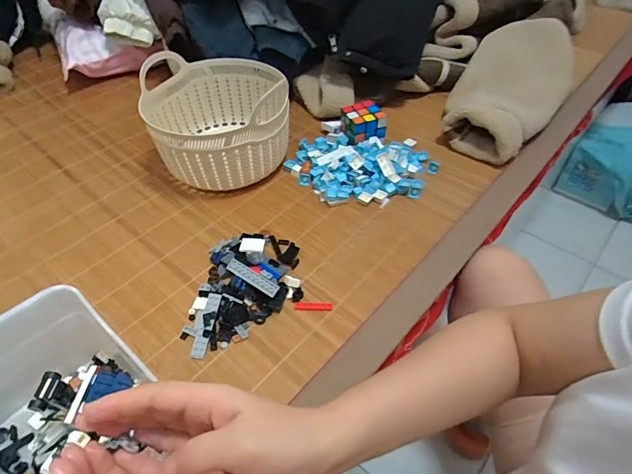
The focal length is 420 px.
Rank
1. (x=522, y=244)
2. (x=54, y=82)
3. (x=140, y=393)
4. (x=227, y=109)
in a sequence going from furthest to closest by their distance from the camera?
(x=522, y=244) > (x=54, y=82) > (x=227, y=109) > (x=140, y=393)

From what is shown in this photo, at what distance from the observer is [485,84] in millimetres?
830

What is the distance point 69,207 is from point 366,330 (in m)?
0.49

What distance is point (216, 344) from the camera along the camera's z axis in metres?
0.48

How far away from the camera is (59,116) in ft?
2.68

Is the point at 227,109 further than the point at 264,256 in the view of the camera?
Yes

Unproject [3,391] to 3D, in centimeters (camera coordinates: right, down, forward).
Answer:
(-31.2, 15.4, 41.4)

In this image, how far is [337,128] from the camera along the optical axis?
2.453ft

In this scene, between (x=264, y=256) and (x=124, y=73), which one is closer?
(x=264, y=256)

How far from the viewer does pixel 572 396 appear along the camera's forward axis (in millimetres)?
310

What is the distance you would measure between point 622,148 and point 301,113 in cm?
105.6

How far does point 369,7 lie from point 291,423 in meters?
0.82

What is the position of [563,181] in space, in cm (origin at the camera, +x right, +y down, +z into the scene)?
(76.7, -17.2, 129.0)

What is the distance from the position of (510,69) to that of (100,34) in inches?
34.10

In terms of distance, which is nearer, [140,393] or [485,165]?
[140,393]

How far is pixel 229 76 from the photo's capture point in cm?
73.2

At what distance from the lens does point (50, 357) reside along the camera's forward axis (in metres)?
0.43

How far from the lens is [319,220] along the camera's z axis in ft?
2.03

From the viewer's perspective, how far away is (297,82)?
0.82 m

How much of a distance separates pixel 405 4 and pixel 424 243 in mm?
528

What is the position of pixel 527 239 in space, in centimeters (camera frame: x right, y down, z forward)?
(61.8, 0.7, 121.6)

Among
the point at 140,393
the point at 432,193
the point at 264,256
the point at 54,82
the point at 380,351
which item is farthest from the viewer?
the point at 54,82

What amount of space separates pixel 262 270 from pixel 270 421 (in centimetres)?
29.8
